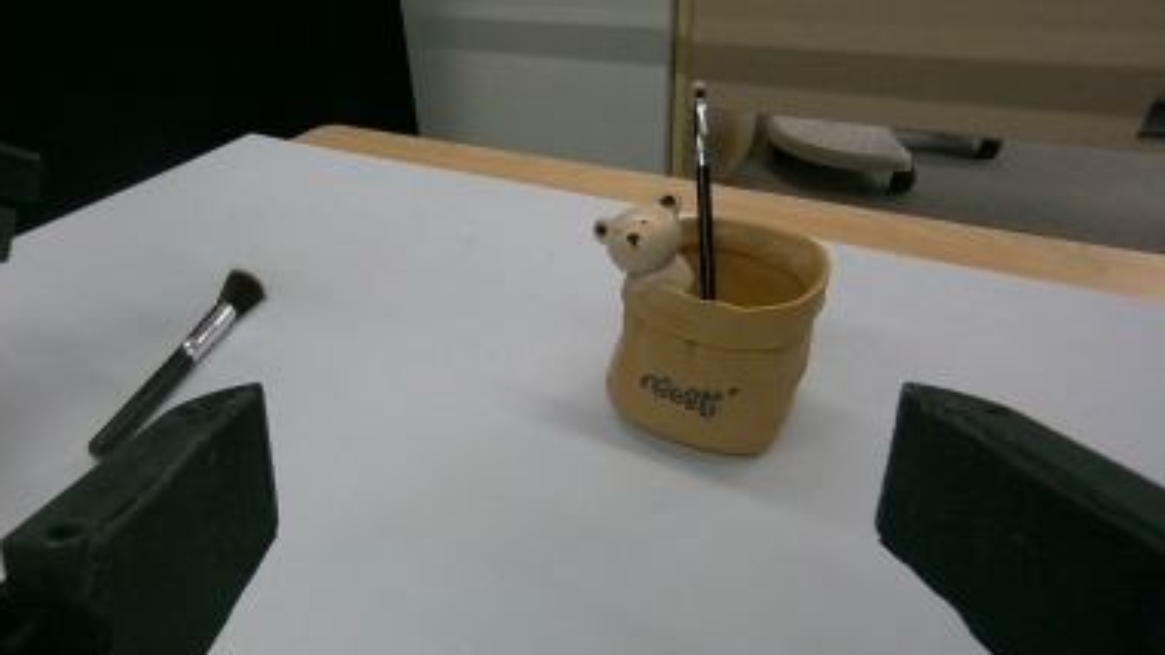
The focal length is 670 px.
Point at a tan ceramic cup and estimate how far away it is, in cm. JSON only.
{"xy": [713, 356], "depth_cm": 24.8}
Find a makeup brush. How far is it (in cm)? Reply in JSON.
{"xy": [243, 292], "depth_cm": 40.5}
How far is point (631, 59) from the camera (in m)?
1.460
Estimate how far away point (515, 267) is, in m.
0.420
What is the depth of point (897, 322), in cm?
33.9
